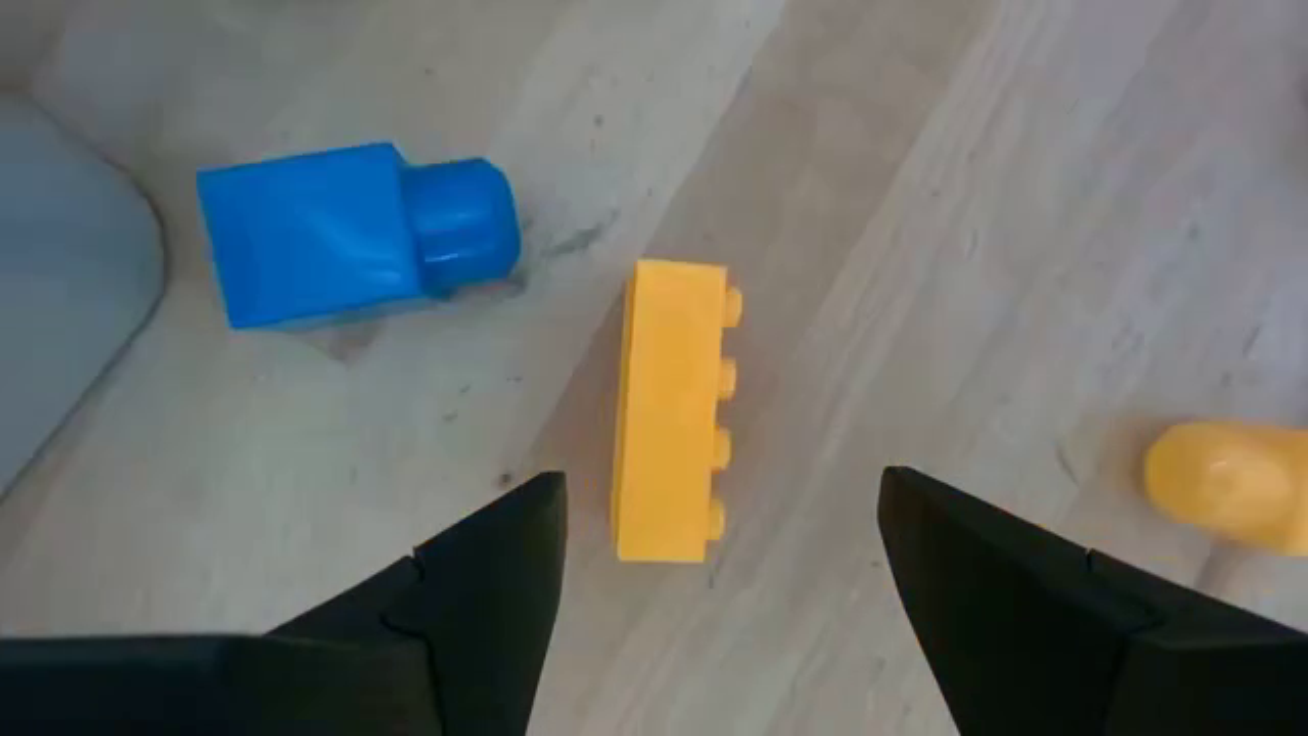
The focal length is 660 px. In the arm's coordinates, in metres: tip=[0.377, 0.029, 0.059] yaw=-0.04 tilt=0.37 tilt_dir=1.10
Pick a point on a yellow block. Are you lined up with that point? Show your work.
Yellow block: at (671, 438)
Going straight down, the gripper lands at: (684, 462)
Offset right in the image: about -0.002 m
Offset up in the image: about 0.005 m
Image right, in the arm's axes = (cos(yaw), sin(yaw)) = (cos(-0.04), sin(-0.04)) = (0.999, -0.040)
Image up, in the arm's axes = (-sin(yaw), cos(yaw)) = (0.040, 0.999)
Move = offset right * image right + offset up * image up = -0.002 * (0.999, -0.040) + 0.005 * (0.040, 0.999) = (-0.002, 0.005) m
Target = tip + move = (0.377, 0.029) + (-0.002, 0.005) = (0.375, 0.034) m
Length of the move = sqrt((-0.002)^2 + 0.005^2) = 0.005 m
Lined up (within 0.02 m)? 0.005 < 0.02, so yes
